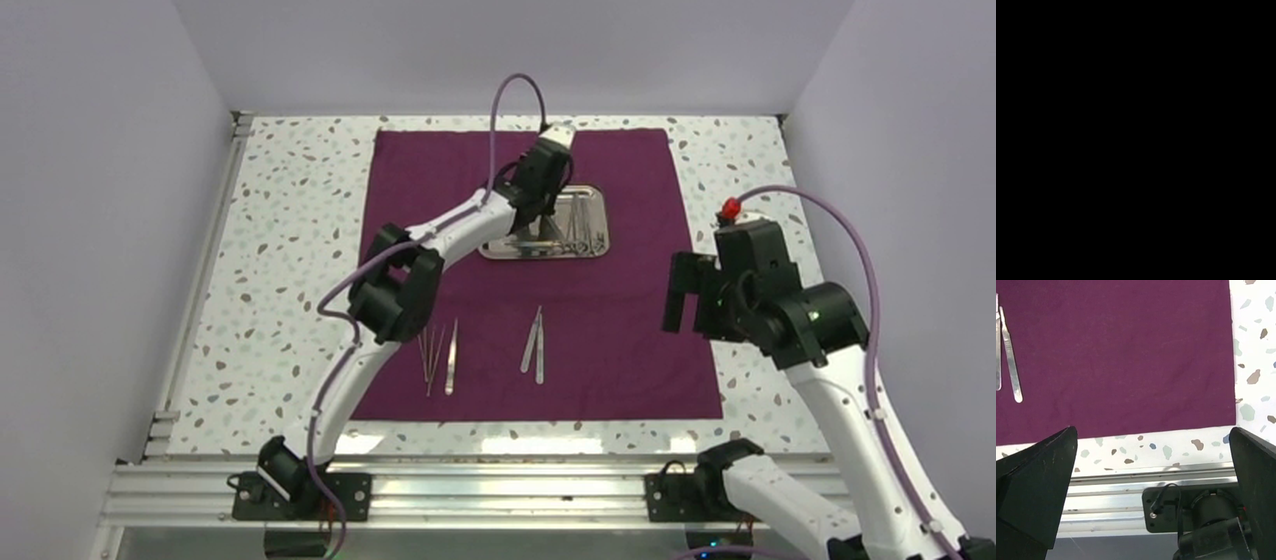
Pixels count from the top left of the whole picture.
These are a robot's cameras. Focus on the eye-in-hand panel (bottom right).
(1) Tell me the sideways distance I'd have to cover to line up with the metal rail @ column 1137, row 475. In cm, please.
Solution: Should be 2.5 cm left.
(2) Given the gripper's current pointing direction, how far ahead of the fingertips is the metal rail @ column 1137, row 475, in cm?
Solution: 8.2 cm in the pointing direction.
